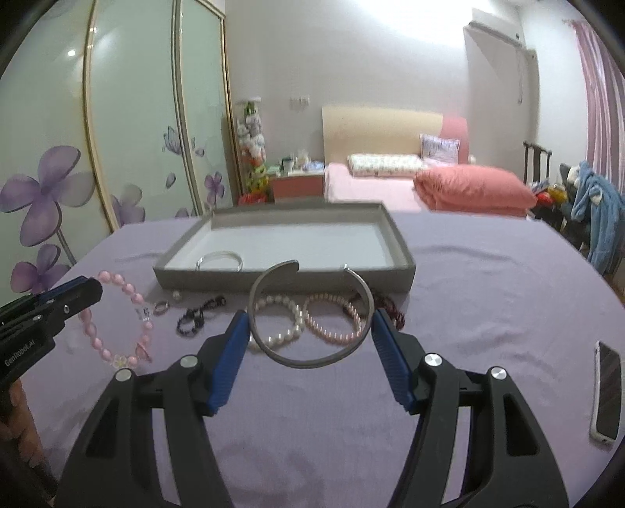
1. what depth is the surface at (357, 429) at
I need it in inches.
5.3
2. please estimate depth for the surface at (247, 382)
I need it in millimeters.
175
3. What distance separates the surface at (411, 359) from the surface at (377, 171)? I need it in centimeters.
183.0
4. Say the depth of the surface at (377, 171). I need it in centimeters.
171.0
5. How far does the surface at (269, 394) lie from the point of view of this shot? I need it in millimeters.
165
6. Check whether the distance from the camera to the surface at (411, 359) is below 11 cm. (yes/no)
Yes.
